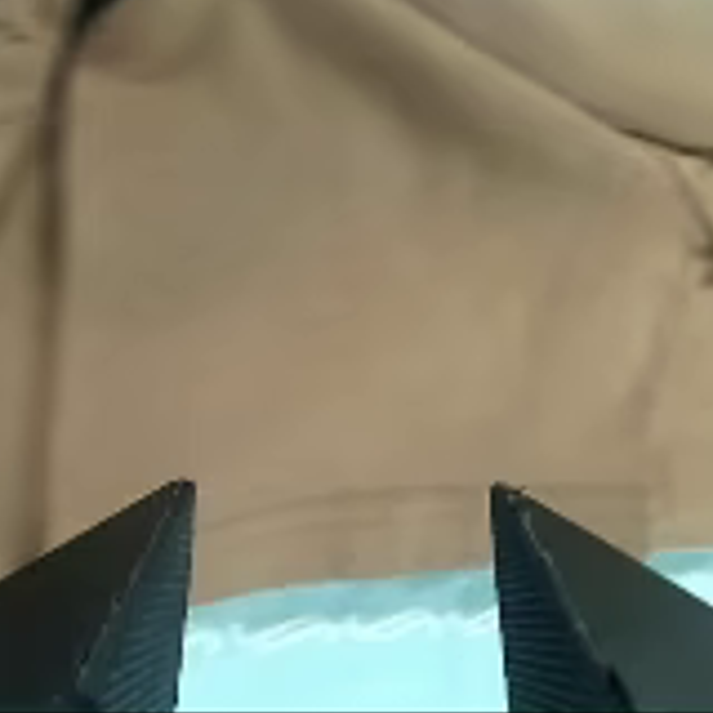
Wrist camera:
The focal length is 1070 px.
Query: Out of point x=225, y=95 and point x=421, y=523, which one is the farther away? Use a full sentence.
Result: Checking point x=225, y=95 against point x=421, y=523, the farther from the camera turns out to be point x=421, y=523.
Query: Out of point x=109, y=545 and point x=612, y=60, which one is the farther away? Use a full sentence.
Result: Checking point x=109, y=545 against point x=612, y=60, the farther from the camera turns out to be point x=612, y=60.
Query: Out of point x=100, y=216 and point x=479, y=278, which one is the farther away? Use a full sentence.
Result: Checking point x=100, y=216 against point x=479, y=278, the farther from the camera turns out to be point x=479, y=278.
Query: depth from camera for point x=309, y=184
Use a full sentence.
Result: Seen from the camera, point x=309, y=184 lies at a depth of 27.6 centimeters.
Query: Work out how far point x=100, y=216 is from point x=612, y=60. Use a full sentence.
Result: The estimated distance from point x=612, y=60 to point x=100, y=216 is 16.1 centimeters.
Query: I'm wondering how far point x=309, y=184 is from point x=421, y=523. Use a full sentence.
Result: The vector from point x=421, y=523 to point x=309, y=184 has a length of 10.2 centimeters.
